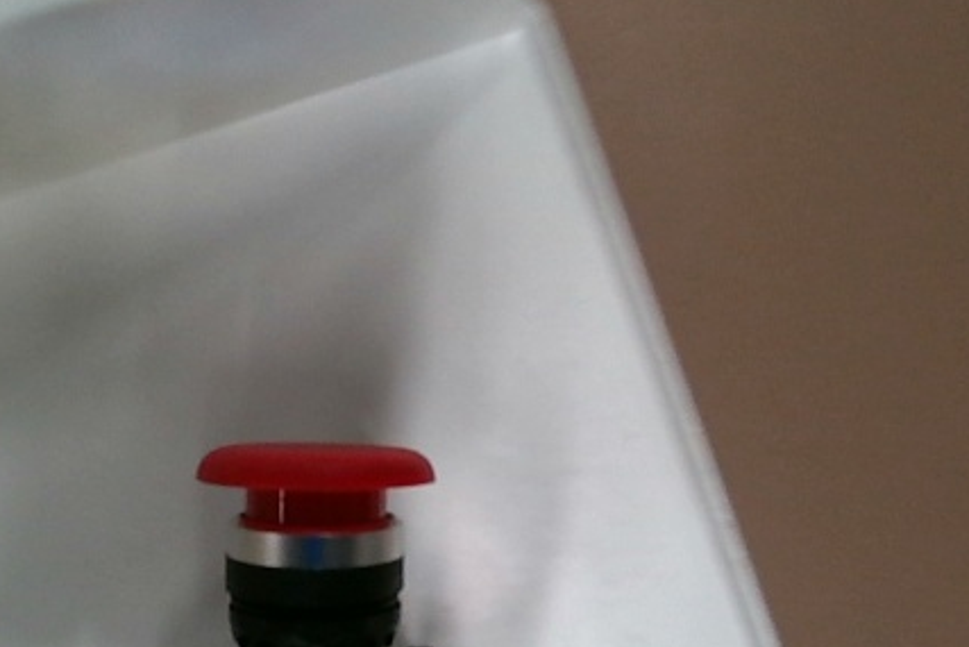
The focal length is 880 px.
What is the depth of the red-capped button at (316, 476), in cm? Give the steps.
Actual span ~ 1.3 cm
Edges: (316, 443), (316, 530)
Apparent span = 530 - 443 = 87 px
Distance from the camera = focal length * actual span / apparent span = 880 * 1.3 / 87 = 13.1 cm
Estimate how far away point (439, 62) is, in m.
0.186
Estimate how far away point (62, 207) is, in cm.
18.2
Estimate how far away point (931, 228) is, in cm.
21.1
